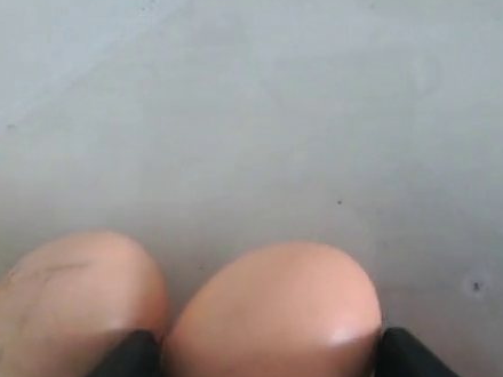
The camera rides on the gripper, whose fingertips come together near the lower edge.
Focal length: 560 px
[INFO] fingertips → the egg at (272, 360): 0.016 m
